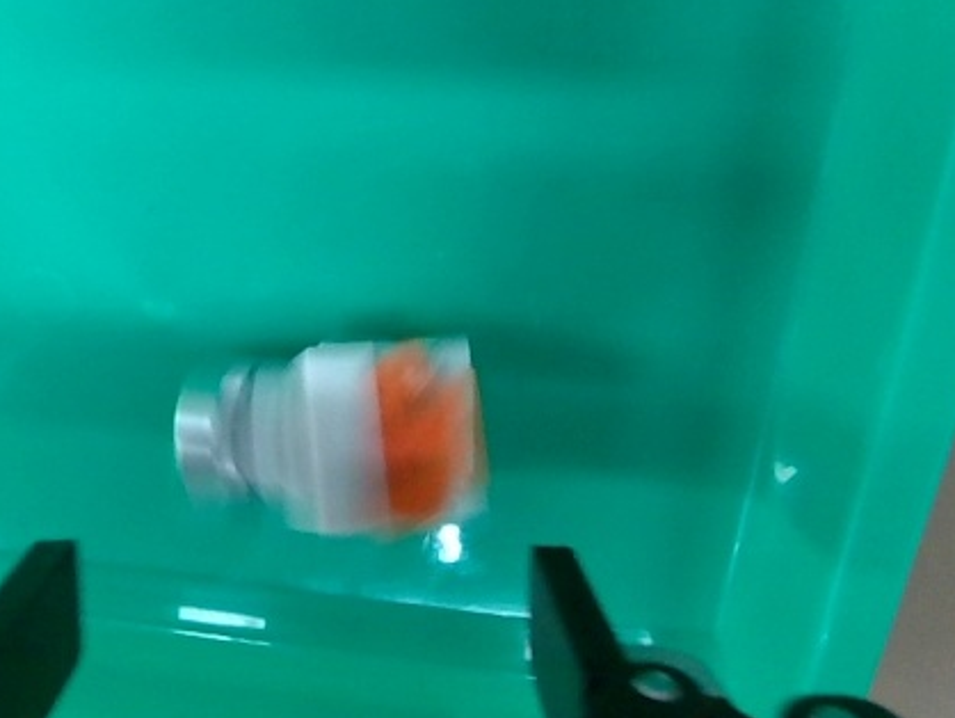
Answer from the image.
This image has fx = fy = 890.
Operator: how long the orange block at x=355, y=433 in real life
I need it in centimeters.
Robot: Approximately 7.9 cm
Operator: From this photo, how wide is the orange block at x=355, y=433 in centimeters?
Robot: Approximately 4.5 cm
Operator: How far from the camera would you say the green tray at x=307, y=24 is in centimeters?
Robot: Approximately 18.0 cm
